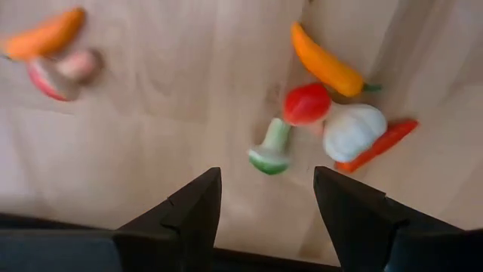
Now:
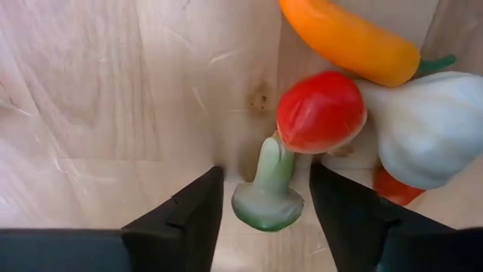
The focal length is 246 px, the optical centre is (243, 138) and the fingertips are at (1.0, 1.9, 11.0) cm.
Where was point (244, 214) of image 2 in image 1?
[256, 159]
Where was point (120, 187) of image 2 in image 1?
[175, 138]
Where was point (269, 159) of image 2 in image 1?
[274, 130]
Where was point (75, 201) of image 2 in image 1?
[140, 145]
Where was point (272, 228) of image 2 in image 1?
[271, 169]
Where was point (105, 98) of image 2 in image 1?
[180, 79]
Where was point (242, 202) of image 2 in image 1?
[254, 153]
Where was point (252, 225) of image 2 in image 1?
[260, 167]
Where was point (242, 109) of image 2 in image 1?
[263, 97]
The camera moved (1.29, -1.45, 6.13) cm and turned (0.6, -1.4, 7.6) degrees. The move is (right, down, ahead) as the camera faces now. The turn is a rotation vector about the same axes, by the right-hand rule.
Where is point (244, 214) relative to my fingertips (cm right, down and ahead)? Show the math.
Match in image 1: (256, 159)
Lens distortion: small
Without the rotation = (256, 159) rotated by (-0.6, 1.4, -7.6) degrees = (265, 159)
Parallax in y = 159 - 214 = -55 px
Pixels from centre = 159 - 138 = 21 px
Depth = (focal length · move down - pixels from centre · move ahead) / parallax = (246 · (-1.45) - 21 · 6.13) / (-55) = (-356.7 - 128.73) / (-55) = -485.43 / (-55) = 8.8 cm
Right of the camera = (x - centre x) · depth / focal length = (244 - 243) · 8.8 / 246 = 0.0 cm
Down from the camera = (y - centre y) · depth / focal length = (214 - 138) · 8.8 / 246 = 2.7 cm
From the fingertips = (right, down, depth) - fingertips = (0.0, 2.7, 8.8) - (1.0, 1.9, 11.0) = (-1.0, 0.8, -2.2) cm
If I closed now, would that point be between the fingertips? yes
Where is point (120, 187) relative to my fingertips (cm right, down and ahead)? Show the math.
Match in image 1: (175, 138)
Lens distortion: small
Without the rotation = (175, 138) rotated by (-0.6, 1.4, -7.6) degrees = (182, 149)
Parallax in x = 182 - 120 = 62 px
Pixels from centre = 182 - 243 = -61 px
Depth = (focal length · move right - pixels from centre · move ahead) / parallax = (246 · 1.29 - (-61) · 6.13) / 62 = (317.34 - (-373.93)) / 62 = 691.27 / 62 = 11.1 cm
Right of the camera = (x - centre x) · depth / focal length = (120 - 243) · 11.1 / 246 = -5.5 cm
Down from the camera = (y - centre y) · depth / focal length = (187 - 138) · 11.1 / 246 = 2.2 cm
From the fingertips = (right, down, depth) - fingertips = (-5.5, 2.2, 11.1) - (1.0, 1.9, 11.0) = (-6.5, 0.3, 0.1) cm
If I closed now, would that point be between the fingertips? no
